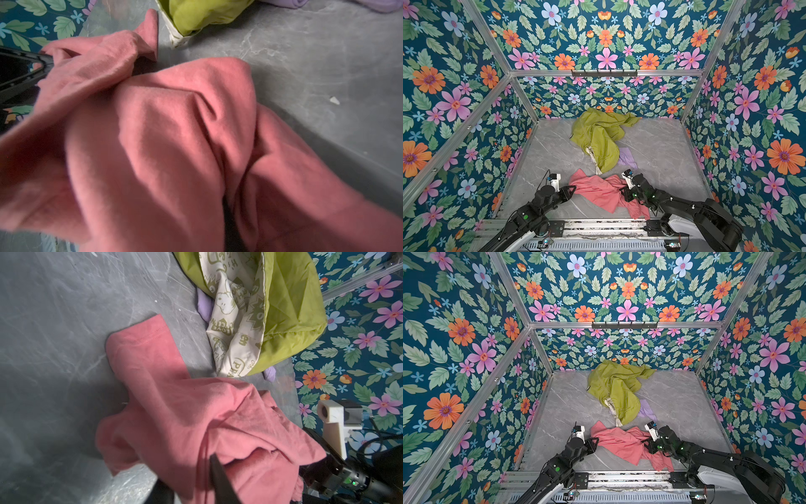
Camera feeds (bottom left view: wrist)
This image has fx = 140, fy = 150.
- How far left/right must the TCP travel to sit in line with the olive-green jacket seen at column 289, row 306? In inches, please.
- That's 6.1 inches to the right.
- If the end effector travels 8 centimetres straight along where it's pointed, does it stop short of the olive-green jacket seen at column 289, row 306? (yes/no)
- Yes
